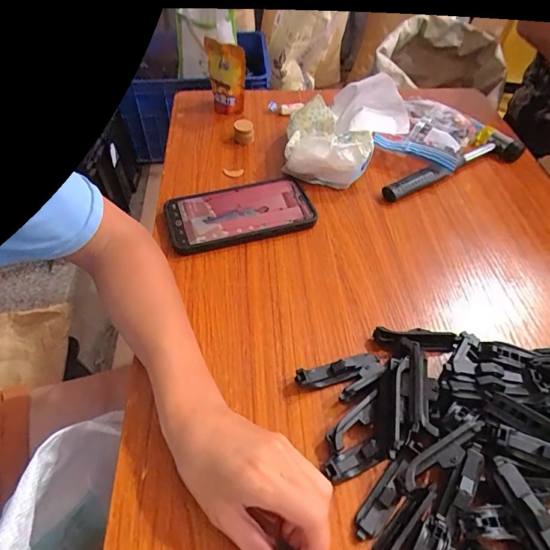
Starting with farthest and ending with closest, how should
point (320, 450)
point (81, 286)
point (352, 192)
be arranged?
point (81, 286) > point (352, 192) > point (320, 450)

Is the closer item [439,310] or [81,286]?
[439,310]

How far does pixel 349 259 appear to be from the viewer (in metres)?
0.447

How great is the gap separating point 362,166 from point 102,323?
0.920 meters

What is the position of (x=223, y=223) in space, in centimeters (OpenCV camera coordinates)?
(-5.7, -5.7, 45.3)

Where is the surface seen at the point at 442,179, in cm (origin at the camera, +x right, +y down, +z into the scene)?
(21.5, -12.3, 53.1)

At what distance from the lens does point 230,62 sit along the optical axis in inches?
22.70

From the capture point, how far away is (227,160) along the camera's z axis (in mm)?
549

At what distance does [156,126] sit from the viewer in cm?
154.1

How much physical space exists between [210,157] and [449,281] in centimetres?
34.1

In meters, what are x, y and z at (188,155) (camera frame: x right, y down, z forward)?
(-0.118, -0.162, 0.561)

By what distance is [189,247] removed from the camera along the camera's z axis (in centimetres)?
43.4

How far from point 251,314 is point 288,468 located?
0.542ft

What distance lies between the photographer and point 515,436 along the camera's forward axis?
296 millimetres

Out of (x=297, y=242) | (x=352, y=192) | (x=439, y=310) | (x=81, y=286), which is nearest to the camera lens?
(x=439, y=310)

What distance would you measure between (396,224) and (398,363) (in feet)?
0.707

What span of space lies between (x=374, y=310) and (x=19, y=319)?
62.3cm

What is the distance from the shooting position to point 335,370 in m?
0.345

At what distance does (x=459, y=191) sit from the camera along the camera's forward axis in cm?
53.0

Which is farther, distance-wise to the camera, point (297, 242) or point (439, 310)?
point (297, 242)

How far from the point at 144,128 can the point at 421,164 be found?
4.029 ft

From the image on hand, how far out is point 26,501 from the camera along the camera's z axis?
12.47 inches

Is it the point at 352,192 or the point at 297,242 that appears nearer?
the point at 297,242
